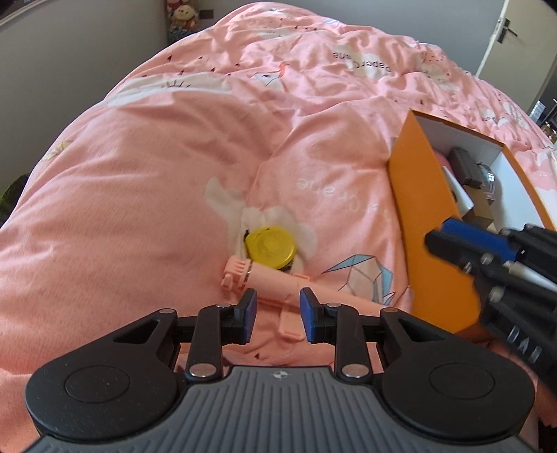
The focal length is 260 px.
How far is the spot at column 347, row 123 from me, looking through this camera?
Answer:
36.6 centimeters.
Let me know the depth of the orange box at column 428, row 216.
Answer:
25.3 centimeters.
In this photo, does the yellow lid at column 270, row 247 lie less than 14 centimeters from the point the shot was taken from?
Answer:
No.
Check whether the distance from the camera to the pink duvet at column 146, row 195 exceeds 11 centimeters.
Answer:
Yes.
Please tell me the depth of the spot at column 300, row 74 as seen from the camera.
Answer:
46.2 centimeters.
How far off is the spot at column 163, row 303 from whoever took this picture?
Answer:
16.2 centimeters.
